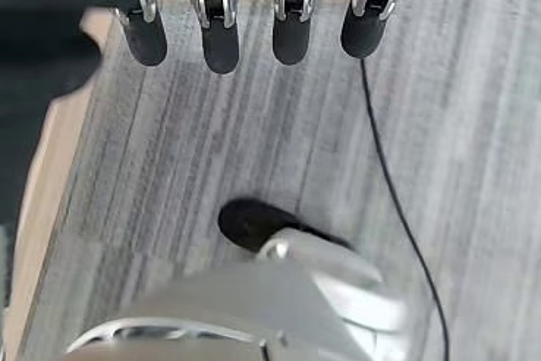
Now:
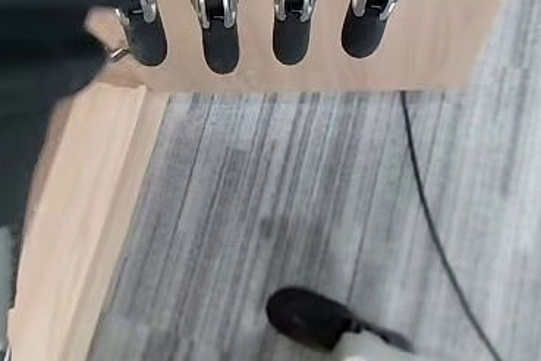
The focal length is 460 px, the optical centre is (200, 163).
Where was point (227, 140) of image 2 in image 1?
[177, 52]
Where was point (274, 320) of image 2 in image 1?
[226, 231]
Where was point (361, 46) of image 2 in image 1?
on the gripper
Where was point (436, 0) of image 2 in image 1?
out of view
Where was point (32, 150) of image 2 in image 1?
on the gripper
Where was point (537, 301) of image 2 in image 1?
[468, 203]
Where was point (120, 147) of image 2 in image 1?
hidden
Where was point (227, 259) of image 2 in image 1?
[180, 175]
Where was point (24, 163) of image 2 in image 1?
on the gripper
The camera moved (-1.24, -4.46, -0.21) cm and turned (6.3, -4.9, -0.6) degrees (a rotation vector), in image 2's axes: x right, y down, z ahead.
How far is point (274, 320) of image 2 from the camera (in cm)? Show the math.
Match in image 1: (226, 231)
Lens distortion: small
With the camera's turn undone = (226, 231) rotated by (-6.3, 4.9, 0.6) degrees = (266, 285)
Shift in y = 285 - 320 = -35 px
Pixels from centre = 285 - 163 = 122 px
Depth = (focal length * move down - pixels from centre * move ahead) / shift = (460 * (-4.46) - 122 * (-0.21)) / (-35) = (-2051.6 - (-25.62)) / (-35) = -2025.98 / (-35) = 57.9 cm
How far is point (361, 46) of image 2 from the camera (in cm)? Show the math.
Match in image 1: it moves with the camera, so can't triangulate
Depth: about 16.9 cm
